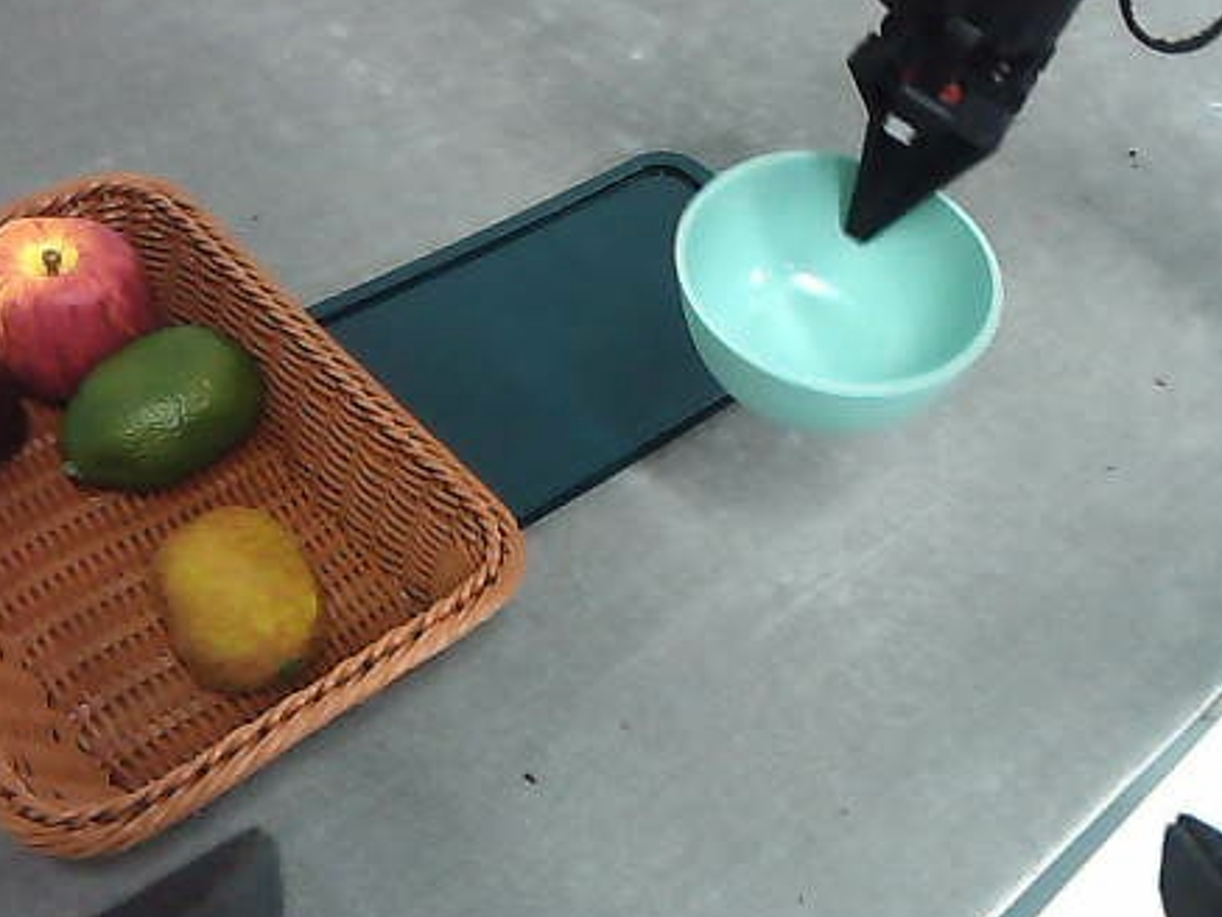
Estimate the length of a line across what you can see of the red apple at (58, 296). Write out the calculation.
Real span ≈ 6.5 cm
Opposite edges: (2, 228), (106, 353)
Span in the image = √((106 - 2)² + (353 - 228)²) = 163 px
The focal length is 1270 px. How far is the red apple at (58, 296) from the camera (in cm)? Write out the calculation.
Distance = focal length × real span / span in the image = 1270 × 6.5 / 163 = 50.6 cm
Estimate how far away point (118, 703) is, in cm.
47.5
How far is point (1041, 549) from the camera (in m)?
0.586
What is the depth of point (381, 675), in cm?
44.0
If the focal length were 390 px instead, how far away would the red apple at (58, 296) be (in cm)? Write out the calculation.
Distance = focal length × real span / span in the image = 390 × 6.5 / 163 = 15.6 cm
